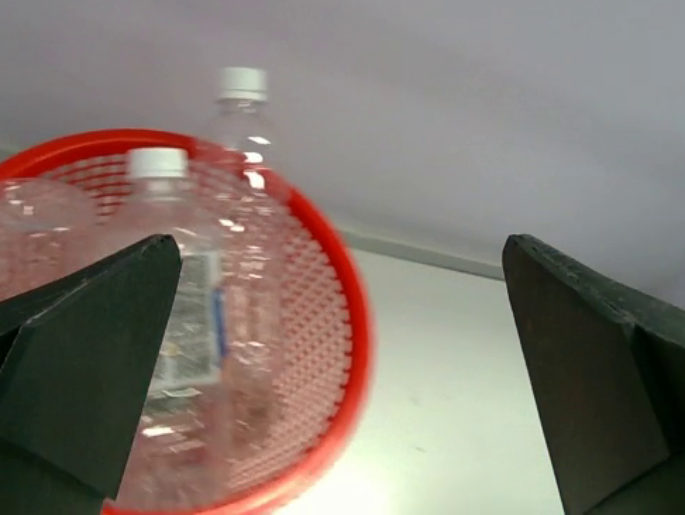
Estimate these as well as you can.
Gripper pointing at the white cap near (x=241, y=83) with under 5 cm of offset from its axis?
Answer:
no
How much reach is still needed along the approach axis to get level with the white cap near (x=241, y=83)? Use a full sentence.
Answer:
In the gripper's forward direction, the gap from the tips to the white cap near (x=241, y=83) measures 196 mm.
